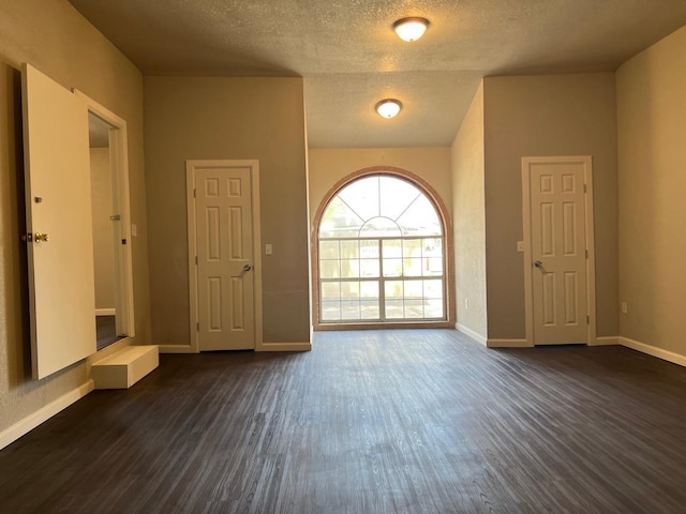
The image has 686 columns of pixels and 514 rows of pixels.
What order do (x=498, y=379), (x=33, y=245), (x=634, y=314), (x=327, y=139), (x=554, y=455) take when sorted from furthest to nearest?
(x=327, y=139) > (x=634, y=314) > (x=498, y=379) > (x=33, y=245) > (x=554, y=455)

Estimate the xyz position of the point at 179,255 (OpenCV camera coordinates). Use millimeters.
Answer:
(-1772, -17, 4938)

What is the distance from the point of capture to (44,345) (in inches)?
111

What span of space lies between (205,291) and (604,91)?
487 cm

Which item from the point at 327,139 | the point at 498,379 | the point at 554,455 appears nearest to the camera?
the point at 554,455

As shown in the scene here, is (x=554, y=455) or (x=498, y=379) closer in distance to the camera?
(x=554, y=455)

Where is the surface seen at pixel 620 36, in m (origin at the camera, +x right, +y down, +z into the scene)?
(2.55, -2.03, 4.20)

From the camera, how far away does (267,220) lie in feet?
16.4

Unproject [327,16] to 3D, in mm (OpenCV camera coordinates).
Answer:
(-128, -1986, 3760)

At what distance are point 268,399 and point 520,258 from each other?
3.18m

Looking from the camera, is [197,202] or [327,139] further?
[327,139]

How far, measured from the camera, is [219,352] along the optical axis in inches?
194

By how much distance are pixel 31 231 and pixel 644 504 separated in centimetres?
343

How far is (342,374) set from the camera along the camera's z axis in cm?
395

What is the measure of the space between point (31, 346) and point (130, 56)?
304cm

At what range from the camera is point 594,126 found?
4984mm

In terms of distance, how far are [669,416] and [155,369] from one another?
13.1 feet

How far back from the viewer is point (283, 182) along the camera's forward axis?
16.4ft

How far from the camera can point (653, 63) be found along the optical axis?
437 centimetres

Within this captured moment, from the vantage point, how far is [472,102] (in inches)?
213

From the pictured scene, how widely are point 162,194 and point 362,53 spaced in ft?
8.41

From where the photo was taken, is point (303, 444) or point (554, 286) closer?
point (303, 444)

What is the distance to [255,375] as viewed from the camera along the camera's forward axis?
3971 mm
